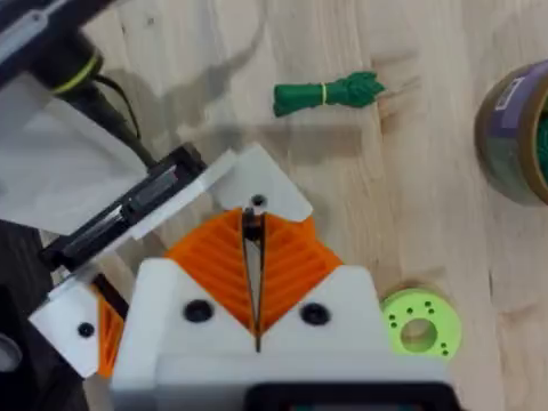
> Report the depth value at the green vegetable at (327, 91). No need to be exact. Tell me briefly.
384 millimeters or so.
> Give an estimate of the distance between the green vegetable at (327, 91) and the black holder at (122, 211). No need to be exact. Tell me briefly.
About 234 millimeters, straight-line.
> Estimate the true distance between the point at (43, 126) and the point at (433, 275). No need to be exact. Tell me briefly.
Straight line: 401 millimeters.
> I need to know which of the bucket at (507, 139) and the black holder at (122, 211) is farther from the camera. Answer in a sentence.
The bucket lies farther out.
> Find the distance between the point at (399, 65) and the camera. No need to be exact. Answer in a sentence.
That's 407 millimeters.
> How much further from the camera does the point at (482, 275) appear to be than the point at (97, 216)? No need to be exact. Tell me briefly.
Roughly 227 millimeters farther from the camera.
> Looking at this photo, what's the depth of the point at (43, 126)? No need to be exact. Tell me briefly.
About 150 millimeters from the camera.
